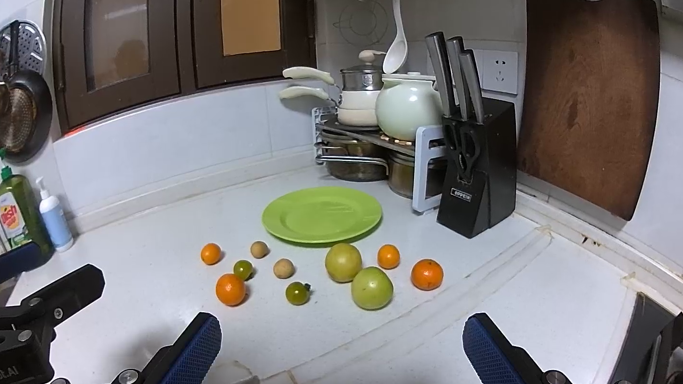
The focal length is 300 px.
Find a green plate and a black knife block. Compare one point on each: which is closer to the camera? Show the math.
Green plate: at (320, 213), depth ≈ 56.3 cm
Black knife block: at (480, 202), depth ≈ 44.2 cm
Compare the depths: 44.2 < 56.3
Answer: black knife block
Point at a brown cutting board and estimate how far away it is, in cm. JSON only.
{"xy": [562, 127], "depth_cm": 39.0}
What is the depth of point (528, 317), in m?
0.309
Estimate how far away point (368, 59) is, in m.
0.629
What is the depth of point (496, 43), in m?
0.461
